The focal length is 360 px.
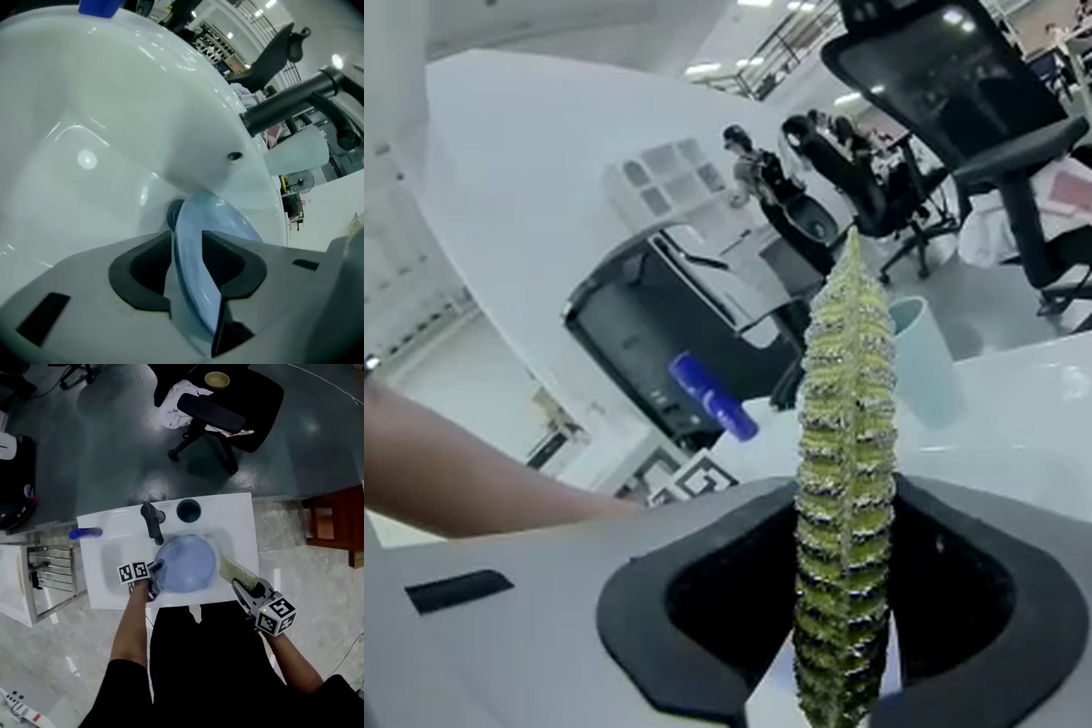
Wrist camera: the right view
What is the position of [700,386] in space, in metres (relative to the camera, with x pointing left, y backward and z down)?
(0.044, -0.603, 0.036)

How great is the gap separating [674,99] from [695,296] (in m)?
2.95

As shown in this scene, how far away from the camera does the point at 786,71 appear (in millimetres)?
4585

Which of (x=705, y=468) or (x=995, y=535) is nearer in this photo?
(x=995, y=535)

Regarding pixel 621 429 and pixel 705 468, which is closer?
pixel 705 468

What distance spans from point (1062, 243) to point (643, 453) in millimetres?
1106

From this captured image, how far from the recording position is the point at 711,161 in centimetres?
329.8

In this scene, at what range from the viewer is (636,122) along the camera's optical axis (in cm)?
304.4

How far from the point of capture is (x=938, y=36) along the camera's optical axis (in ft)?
1.75

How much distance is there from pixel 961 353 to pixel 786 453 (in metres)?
0.96

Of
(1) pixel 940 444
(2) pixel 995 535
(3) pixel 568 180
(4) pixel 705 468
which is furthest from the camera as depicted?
(3) pixel 568 180

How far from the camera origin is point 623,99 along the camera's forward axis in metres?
3.04

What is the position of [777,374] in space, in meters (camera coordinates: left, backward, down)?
(-0.239, -1.809, 0.056)

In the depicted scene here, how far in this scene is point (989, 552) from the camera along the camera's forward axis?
0.06m

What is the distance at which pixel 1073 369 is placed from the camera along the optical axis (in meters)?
0.23

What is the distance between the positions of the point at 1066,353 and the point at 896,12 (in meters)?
0.89

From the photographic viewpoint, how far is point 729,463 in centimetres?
64.1

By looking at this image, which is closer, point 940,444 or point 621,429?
point 940,444

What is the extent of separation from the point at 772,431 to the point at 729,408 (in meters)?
0.08

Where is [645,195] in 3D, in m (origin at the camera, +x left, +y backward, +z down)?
(0.724, -2.827, -1.325)

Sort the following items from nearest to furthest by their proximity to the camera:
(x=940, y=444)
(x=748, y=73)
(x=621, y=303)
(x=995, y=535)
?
(x=995, y=535) < (x=940, y=444) < (x=621, y=303) < (x=748, y=73)

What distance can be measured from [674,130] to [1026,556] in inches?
156.08

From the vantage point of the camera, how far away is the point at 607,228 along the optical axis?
2.71 metres
